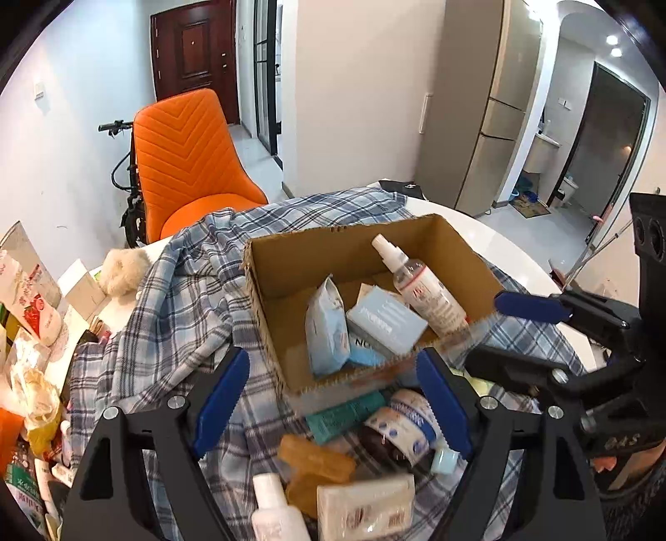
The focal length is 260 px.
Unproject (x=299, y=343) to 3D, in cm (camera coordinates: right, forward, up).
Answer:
(-3.3, 24.6, -6.1)

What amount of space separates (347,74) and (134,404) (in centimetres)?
160.9

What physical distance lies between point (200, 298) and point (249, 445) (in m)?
0.178

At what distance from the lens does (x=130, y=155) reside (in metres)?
0.948

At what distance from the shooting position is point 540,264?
152.3 cm

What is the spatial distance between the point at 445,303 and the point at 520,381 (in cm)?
15.1

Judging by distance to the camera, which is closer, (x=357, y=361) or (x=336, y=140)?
(x=357, y=361)

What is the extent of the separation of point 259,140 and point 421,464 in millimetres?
3234

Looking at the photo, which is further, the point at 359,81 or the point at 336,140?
the point at 336,140

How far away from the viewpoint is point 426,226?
27.0 centimetres

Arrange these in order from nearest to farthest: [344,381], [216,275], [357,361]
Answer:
[344,381]
[357,361]
[216,275]

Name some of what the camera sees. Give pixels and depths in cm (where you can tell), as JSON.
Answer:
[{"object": "blue pouch", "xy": [327, 329], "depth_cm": 20.7}, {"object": "orange pack", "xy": [316, 462], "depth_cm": 15.1}, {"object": "white bottle", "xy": [275, 512]}, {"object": "teal tube", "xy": [346, 414], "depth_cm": 20.2}, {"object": "cardboard box", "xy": [291, 266], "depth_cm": 24.5}, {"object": "orange chair", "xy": [187, 167], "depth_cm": 80.4}]

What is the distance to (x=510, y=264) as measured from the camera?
365 mm

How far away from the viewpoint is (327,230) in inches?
8.85

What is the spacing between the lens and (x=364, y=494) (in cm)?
13.2

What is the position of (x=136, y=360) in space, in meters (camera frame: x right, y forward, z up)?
(-0.211, 0.204, -0.085)

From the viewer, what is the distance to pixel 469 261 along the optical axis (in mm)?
235

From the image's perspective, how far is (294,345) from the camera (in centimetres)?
24.4
